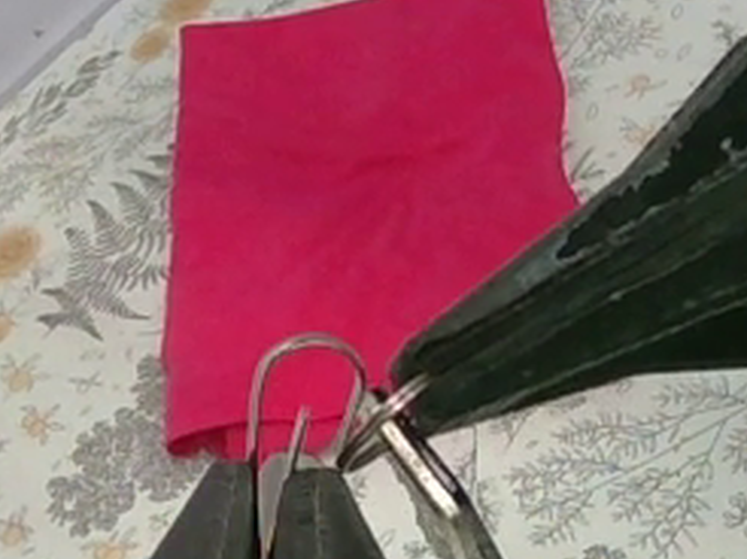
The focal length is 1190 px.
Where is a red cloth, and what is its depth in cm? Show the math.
Pixel: (365, 147)
Opposite edges: (174, 248), (562, 174)
Apparent size = sqrt((562 - 174)**2 + (248 - 174)**2) = 395 px
Physical size ~ 20.3 cm
Depth = focal length * physical size / apparent size = 1190 * 20.3 / 395 = 61.2 cm
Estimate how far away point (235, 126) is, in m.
0.664
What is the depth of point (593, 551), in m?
0.472
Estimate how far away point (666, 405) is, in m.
0.499
